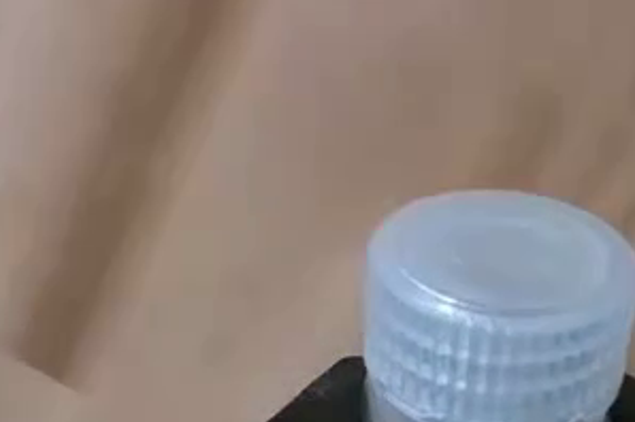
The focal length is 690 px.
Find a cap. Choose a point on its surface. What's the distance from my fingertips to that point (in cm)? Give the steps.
Where the fingertips would meet: at (486, 399), depth ≈ 11.0 cm
Cap: at (503, 316), depth ≈ 7.4 cm
Ahead = object depth − fingertip depth = 7.4 − 11.0 = -3.6 cm
Right of the fingertips ≈ -0.1 cm
Down from the fingertips ≈ -1.5 cm
Straight-line distance = √(ahead² + right² + down²) = √((-3.6)² + (-0.1)² + (-1.5)²) = 3.9 cm
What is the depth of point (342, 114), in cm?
12.9
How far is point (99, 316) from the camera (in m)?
0.158
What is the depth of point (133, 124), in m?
0.136
